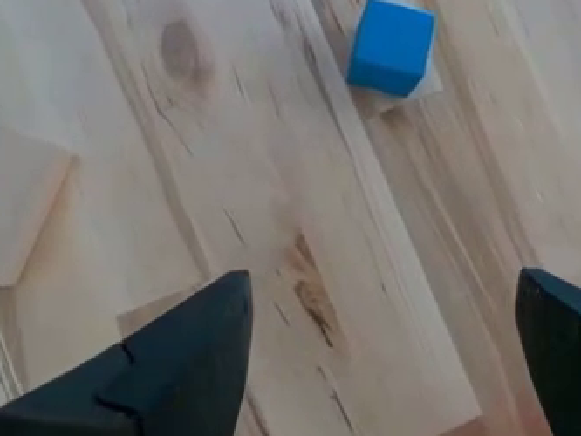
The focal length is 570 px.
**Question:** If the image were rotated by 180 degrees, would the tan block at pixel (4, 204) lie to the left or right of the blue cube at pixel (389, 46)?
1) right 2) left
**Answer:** 1

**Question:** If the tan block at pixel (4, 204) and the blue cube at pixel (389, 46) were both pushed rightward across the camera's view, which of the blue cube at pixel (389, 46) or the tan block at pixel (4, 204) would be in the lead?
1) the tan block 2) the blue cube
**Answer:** 2

